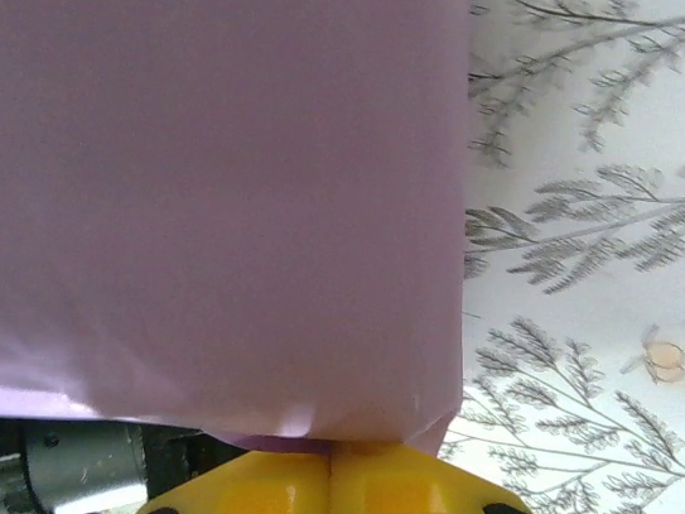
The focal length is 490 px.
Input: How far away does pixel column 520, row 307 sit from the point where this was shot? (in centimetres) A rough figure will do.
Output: about 18 centimetres
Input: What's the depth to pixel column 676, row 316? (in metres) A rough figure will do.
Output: about 0.15 metres
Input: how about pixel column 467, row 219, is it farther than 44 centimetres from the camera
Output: no
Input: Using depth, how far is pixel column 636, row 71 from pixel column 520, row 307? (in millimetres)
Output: about 81 millimetres
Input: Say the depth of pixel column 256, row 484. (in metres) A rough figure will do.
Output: about 0.07 metres
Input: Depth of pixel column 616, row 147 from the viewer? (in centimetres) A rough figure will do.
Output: about 15 centimetres
